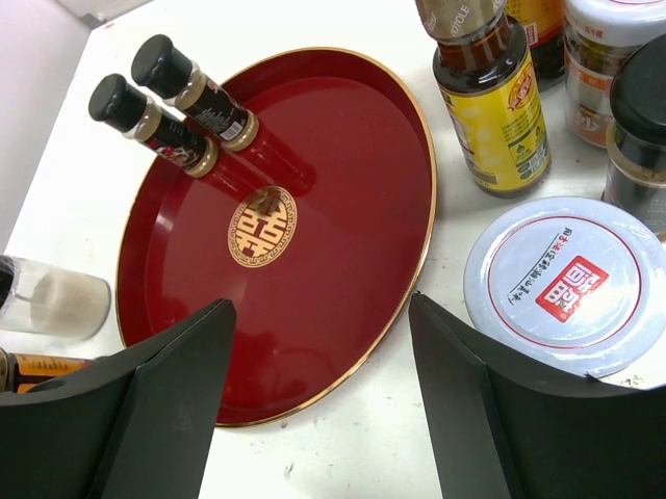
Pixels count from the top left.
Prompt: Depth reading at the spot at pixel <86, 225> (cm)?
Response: 47.9 cm

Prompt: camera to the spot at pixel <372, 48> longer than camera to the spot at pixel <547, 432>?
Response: yep

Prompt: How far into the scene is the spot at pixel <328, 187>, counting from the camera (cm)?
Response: 30.9 cm

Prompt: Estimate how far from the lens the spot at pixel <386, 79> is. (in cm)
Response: 28.8 cm

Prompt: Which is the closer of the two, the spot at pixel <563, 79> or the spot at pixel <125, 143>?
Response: the spot at pixel <563, 79>

